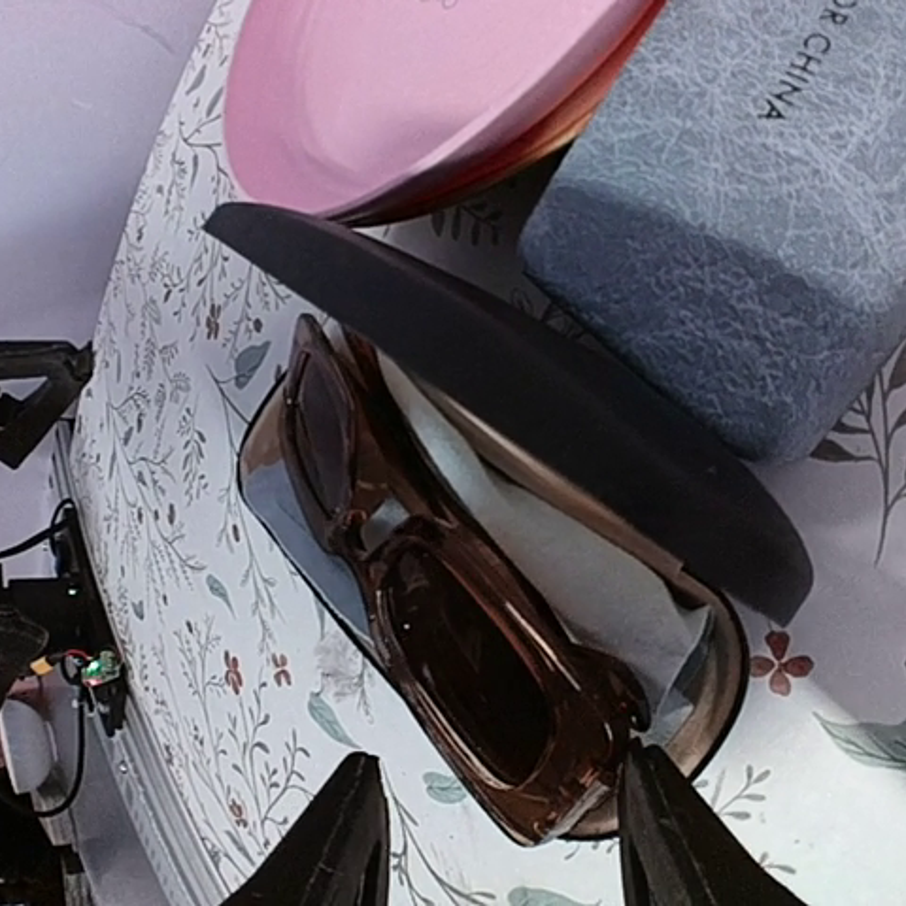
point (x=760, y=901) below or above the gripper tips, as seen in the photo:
Below.
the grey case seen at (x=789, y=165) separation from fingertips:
10.4 centimetres.
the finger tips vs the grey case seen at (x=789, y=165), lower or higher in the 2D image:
Lower.
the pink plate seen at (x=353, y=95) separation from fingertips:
20.2 centimetres.
